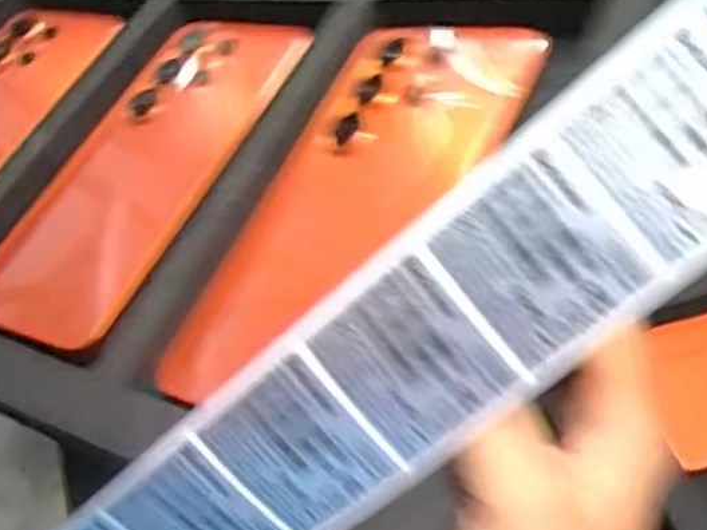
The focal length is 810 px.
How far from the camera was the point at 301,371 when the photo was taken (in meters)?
0.192

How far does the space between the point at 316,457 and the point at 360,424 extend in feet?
0.047

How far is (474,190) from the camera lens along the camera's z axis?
0.578 ft

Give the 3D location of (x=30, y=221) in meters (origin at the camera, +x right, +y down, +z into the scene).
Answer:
(-0.133, -0.018, 0.342)

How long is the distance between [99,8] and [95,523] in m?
0.295

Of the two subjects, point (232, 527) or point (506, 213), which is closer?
point (506, 213)

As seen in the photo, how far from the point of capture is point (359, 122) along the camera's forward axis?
29.9 centimetres

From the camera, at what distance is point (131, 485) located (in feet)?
0.688

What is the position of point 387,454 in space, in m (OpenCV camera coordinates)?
(0.008, 0.045, 0.191)

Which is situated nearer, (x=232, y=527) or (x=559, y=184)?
(x=559, y=184)

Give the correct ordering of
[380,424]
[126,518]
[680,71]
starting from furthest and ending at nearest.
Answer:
1. [126,518]
2. [380,424]
3. [680,71]

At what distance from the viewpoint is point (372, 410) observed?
7.45 inches

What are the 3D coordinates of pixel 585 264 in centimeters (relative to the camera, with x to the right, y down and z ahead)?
(4.9, 0.0, 17.0)

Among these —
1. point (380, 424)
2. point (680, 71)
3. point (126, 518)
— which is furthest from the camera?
point (126, 518)

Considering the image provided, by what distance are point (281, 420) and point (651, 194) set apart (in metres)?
0.100

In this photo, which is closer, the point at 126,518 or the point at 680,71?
the point at 680,71

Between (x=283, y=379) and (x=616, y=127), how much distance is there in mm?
95

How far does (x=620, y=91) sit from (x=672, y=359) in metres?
0.288

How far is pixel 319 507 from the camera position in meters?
0.200

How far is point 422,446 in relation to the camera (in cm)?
18.9

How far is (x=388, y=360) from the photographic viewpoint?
0.185 metres

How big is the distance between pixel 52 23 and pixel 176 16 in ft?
0.279

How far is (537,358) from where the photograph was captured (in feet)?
0.579
